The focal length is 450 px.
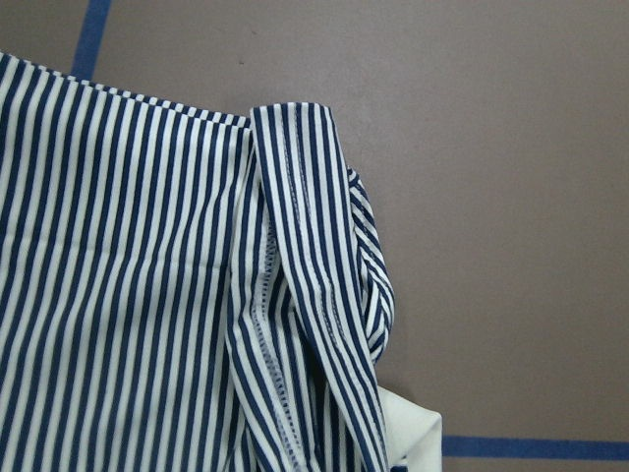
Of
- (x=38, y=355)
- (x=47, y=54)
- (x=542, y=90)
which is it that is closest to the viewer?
(x=38, y=355)

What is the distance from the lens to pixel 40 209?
0.639 ft

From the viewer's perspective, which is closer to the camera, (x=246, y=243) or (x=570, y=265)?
(x=246, y=243)

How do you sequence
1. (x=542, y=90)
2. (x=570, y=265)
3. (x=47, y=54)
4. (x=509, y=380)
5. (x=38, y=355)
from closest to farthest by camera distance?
(x=38, y=355) → (x=47, y=54) → (x=509, y=380) → (x=570, y=265) → (x=542, y=90)

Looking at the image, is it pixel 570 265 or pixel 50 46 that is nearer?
pixel 50 46

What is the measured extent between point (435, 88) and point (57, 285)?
23.1 centimetres

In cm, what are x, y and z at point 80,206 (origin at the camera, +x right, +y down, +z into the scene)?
(-10.3, -1.2, 19.9)

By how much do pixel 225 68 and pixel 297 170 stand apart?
7.7 centimetres

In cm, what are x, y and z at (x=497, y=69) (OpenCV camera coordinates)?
(12.0, -10.9, 29.9)

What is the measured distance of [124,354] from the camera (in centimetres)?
19.0

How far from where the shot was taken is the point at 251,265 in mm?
201

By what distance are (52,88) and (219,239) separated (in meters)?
0.100

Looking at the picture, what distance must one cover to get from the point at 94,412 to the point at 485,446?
7.28 inches

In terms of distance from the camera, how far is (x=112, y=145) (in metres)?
0.205

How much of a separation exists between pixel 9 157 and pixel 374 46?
20.2 cm

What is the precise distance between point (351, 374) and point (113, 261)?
4.47 inches

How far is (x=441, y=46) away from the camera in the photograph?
0.950 feet

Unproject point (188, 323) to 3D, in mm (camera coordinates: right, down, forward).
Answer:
(-56, 39, 200)

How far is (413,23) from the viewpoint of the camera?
0.944ft

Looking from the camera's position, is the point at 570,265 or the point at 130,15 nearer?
the point at 130,15

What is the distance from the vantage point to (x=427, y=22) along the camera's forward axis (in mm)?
291

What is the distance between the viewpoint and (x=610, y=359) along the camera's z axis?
0.267 metres

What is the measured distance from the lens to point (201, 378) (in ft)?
0.639
